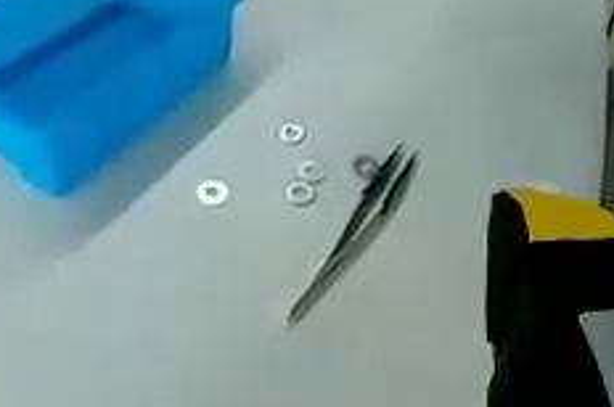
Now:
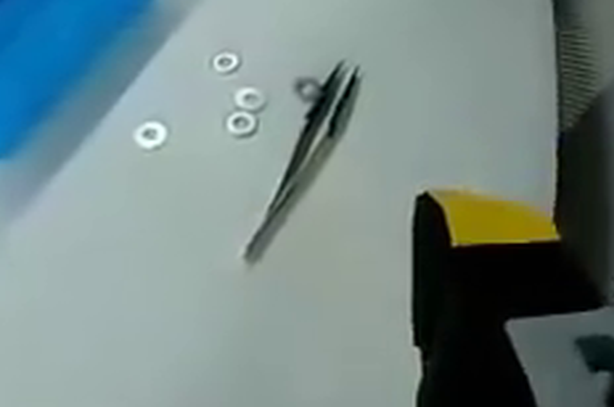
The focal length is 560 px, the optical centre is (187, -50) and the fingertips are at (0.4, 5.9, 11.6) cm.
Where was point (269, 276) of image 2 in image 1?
[313, 336]
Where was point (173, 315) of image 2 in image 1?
[214, 362]
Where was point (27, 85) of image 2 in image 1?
[98, 129]
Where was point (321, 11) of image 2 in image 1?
[386, 91]
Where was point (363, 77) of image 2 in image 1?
[420, 161]
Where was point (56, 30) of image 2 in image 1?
[133, 81]
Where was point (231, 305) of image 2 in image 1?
[277, 358]
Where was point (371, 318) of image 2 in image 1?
[402, 386]
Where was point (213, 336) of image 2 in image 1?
[250, 386]
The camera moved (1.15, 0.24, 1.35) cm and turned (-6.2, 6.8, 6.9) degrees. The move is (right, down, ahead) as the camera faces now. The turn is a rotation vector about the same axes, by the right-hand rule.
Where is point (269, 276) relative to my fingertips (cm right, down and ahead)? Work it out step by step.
In image 1: (313, 336)
Lens distortion: too large to triangulate
Depth ≈ 18.9 cm
Right of the camera ≈ 3.2 cm
Down from the camera ≈ 12.7 cm
From the fingertips = (right, down, depth) − fingertips = (3.2, 12.7, 18.9) − (0.4, 5.9, 11.6) = (2.8, 6.8, 7.3) cm
Between the fingers? no
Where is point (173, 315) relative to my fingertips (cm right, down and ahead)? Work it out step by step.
In image 1: (214, 362)
Lens distortion: too large to triangulate
Depth ≈ 17.7 cm
Right of the camera ≈ -0.5 cm
Down from the camera ≈ 13.7 cm
From the fingertips = (right, down, depth) − fingertips = (-0.5, 13.7, 17.7) − (0.4, 5.9, 11.6) = (-0.9, 7.8, 6.1) cm
Between the fingers? no
